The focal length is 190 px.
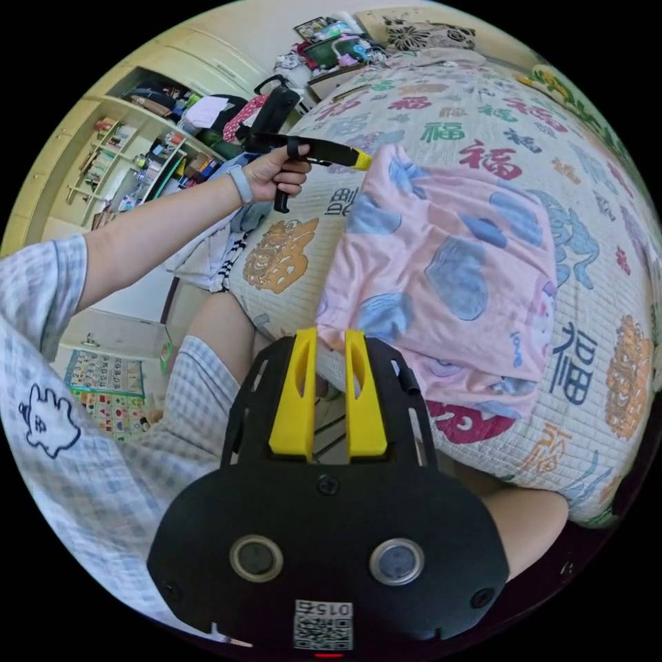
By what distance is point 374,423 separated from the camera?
0.066m

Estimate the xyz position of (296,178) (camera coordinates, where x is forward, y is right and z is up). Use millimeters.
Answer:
(219, -51, 220)

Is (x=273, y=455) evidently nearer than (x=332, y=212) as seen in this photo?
Yes

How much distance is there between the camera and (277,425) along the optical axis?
6.5 cm

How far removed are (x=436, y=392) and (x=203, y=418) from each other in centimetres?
28.4

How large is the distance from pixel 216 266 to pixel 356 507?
1.539 ft

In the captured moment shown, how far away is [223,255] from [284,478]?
17.90 inches

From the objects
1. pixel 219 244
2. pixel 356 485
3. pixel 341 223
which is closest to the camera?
pixel 356 485

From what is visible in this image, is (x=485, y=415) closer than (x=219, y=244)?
Yes

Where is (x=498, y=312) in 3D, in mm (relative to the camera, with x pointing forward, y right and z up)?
(128, 142, 20)

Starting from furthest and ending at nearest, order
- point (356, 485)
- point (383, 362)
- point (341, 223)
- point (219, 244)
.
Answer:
1. point (219, 244)
2. point (341, 223)
3. point (383, 362)
4. point (356, 485)

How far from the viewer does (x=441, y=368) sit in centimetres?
15.9

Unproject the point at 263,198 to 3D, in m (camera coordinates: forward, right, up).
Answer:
(0.237, -0.102, 0.205)

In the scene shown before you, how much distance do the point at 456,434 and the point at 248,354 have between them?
34.9cm

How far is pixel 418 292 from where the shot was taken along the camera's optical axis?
0.540 ft

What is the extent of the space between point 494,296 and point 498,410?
0.331 ft

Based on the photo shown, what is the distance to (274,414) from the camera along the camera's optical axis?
0.227 ft

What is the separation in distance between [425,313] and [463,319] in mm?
34

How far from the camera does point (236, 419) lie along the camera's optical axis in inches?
2.64

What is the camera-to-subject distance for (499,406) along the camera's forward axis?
0.413 ft

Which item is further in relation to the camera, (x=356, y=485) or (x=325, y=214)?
(x=325, y=214)

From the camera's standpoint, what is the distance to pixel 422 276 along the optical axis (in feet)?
0.540

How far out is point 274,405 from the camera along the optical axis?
72 mm
